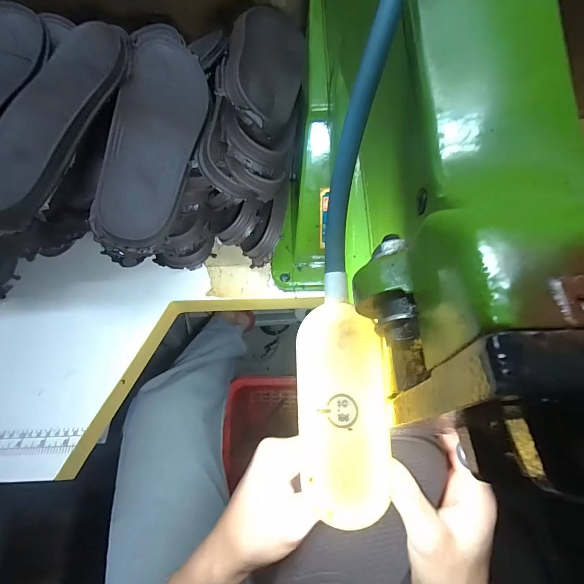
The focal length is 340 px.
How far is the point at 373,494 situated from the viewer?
119 mm

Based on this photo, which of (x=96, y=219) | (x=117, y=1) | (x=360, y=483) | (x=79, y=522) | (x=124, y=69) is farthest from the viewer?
(x=79, y=522)

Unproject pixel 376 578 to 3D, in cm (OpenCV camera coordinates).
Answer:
(6.4, 21.6, 25.4)

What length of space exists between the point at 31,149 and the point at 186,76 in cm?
19.2

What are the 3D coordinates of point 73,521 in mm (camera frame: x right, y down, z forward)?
(-495, 520, 764)

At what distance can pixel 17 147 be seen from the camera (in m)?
0.338

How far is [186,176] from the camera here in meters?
0.376

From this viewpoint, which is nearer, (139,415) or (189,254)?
(189,254)

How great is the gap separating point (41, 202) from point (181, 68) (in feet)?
0.745

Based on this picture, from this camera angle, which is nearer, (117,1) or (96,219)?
(96,219)

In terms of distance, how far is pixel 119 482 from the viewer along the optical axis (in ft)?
1.534

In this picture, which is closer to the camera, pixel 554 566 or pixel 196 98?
pixel 196 98

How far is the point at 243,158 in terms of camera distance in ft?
1.181

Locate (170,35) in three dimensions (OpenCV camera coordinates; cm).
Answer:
(-15.1, -32.0, 41.9)

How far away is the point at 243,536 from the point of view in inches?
9.32

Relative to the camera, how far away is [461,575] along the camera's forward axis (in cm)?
22.0

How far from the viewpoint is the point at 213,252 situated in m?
0.479

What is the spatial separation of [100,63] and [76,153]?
112mm

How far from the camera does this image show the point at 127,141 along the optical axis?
35.5 centimetres

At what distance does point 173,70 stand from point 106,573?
62.7 cm

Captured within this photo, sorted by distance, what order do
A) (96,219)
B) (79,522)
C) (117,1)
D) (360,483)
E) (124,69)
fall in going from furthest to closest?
(79,522) → (117,1) → (124,69) → (96,219) → (360,483)

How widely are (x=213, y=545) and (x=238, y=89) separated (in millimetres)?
395

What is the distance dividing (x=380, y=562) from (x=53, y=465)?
33.9 cm
